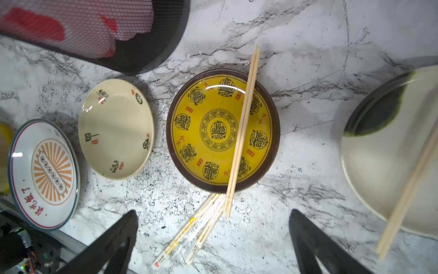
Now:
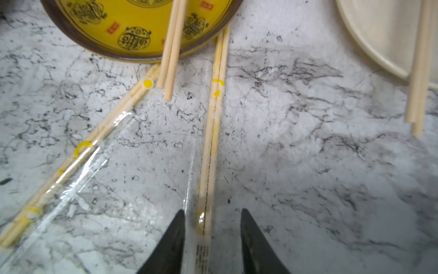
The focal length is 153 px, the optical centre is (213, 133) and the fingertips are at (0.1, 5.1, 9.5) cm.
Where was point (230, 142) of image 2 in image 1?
[264, 228]
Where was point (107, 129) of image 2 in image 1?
[201, 213]
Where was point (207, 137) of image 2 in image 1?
[252, 223]
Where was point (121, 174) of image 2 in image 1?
[209, 233]
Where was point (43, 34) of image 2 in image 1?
[169, 160]
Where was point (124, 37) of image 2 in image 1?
[205, 168]
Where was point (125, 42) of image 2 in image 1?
[206, 172]
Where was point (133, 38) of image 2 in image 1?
[209, 169]
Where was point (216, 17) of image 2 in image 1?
[257, 164]
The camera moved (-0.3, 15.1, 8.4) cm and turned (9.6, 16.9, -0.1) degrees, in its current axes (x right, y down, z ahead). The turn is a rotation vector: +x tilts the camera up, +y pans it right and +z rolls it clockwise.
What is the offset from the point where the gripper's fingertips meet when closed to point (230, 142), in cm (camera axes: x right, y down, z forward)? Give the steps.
Match in image 1: (264, 228)
Lens distortion: small, but non-square pixels can throw off triangulation
Depth ≈ 11.4 cm
Right of the camera = (x - centre x) × depth / focal length = (230 - 213) × 11.4 / 153 = 1.3 cm
Down from the camera = (y - centre y) × depth / focal length = (142 - 133) × 11.4 / 153 = 0.7 cm
Offset = (right, down, depth) - fingertips = (1.3, 0.7, 11.4) - (0.1, 5.1, 9.5) = (1.2, -4.4, 1.9) cm
Between the fingers? no
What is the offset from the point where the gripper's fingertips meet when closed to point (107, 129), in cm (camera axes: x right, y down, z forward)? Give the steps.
Match in image 1: (201, 213)
Lens distortion: small, but non-square pixels can throw off triangulation
Depth ≈ 11.2 cm
Right of the camera = (x - centre x) × depth / focal length = (107 - 213) × 11.2 / 153 = -7.8 cm
Down from the camera = (y - centre y) × depth / focal length = (129 - 133) × 11.2 / 153 = -0.3 cm
Offset = (right, down, depth) - fingertips = (-7.8, -0.3, 11.2) - (0.1, 5.1, 9.5) = (-7.9, -5.4, 1.7) cm
Between the fingers? no
